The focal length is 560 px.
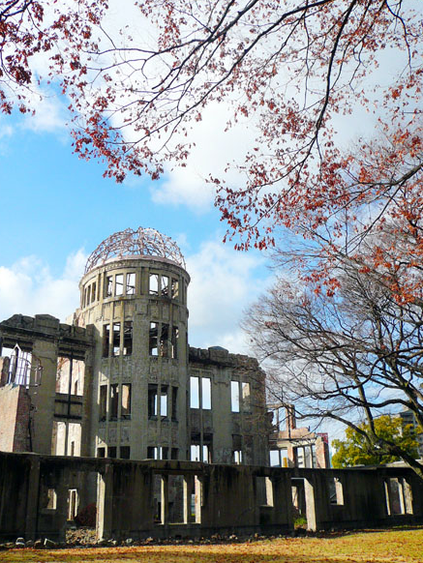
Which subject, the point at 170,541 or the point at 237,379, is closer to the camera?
the point at 170,541

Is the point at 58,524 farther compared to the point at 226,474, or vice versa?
the point at 226,474

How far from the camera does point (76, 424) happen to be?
33.7m

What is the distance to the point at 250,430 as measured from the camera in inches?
1537

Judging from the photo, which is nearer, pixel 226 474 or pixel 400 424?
pixel 226 474

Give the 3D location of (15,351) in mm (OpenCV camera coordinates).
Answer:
(-11183, 4022, 31408)

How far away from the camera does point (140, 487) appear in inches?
771

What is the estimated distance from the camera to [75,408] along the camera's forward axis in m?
33.3

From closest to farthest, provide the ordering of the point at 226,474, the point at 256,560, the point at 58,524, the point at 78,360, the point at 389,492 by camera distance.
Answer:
the point at 256,560
the point at 58,524
the point at 226,474
the point at 389,492
the point at 78,360

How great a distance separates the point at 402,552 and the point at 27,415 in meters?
20.0

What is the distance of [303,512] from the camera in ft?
107

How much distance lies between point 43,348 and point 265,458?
17.5 meters

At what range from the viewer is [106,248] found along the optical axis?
1451 inches

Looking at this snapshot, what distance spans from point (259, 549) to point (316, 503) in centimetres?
900

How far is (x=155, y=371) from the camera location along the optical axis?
33612mm

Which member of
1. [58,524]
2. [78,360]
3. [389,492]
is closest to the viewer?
[58,524]

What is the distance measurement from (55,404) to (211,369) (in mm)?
11516

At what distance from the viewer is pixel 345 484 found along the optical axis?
84.0 feet

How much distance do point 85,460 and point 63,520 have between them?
6.53ft

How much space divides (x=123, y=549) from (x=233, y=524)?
24.0 feet

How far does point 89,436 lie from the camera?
3267cm

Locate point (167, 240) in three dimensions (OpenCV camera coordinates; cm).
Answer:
(-296, -277, 3759)

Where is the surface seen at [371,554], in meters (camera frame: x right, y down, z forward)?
(4.21, 7.22, 14.62)
